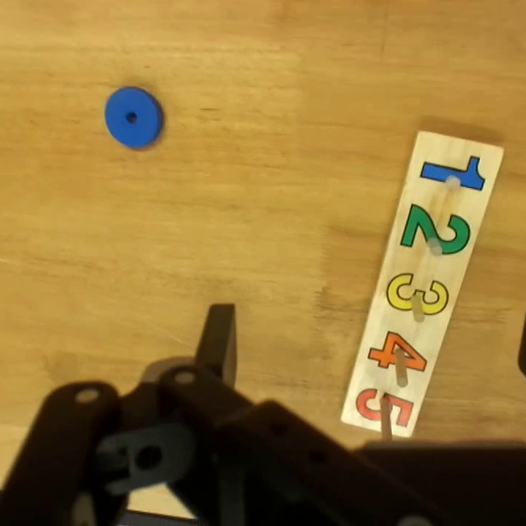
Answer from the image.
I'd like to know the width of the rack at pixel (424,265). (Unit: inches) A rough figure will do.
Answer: 2 in
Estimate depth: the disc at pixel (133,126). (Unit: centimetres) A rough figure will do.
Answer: 36 cm
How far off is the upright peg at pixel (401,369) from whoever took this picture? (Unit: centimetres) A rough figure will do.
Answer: 39 cm
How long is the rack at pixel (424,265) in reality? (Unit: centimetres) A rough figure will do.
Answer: 22 cm
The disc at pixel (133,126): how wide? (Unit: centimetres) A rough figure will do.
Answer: 4 cm
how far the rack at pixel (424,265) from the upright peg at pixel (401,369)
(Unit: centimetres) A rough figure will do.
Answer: 8 cm
